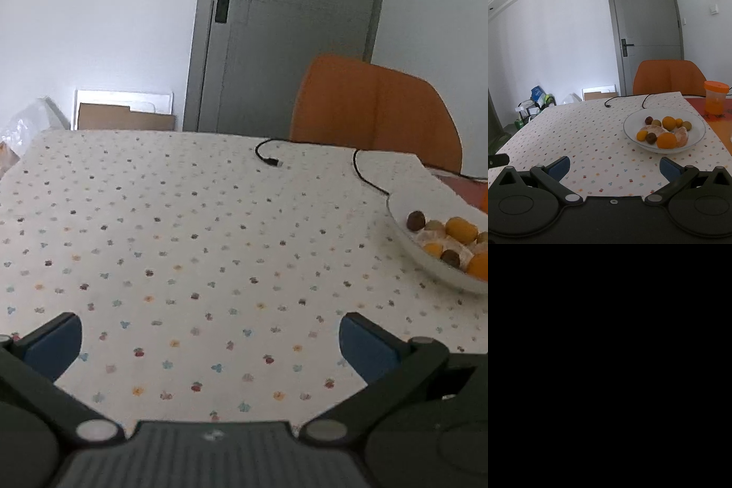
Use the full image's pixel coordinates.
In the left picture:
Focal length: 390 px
Question: checking depth order, the spot at (71, 250) or the spot at (163, 379) nearer the camera?
(1) the spot at (163, 379) (2) the spot at (71, 250)
Answer: 1

Question: Which one is farther, camera-wise: the spot at (264, 68) or the spot at (376, 234)?
(1) the spot at (376, 234) (2) the spot at (264, 68)
Answer: 2

Question: Ranking the spot at (173, 28) and the spot at (434, 355) by distance from the camera, which comes out farther?
(1) the spot at (173, 28) (2) the spot at (434, 355)
Answer: 1

Question: How far is the spot at (343, 22) from where the picture was taken?
(1) 286 cm (2) 163 cm (3) 503 cm
Answer: 2

Question: Using depth, how far is the spot at (264, 68) from the spot at (343, 22)?
(1) 31 cm (2) 14 cm (3) 21 cm (4) 46 cm
Answer: 4

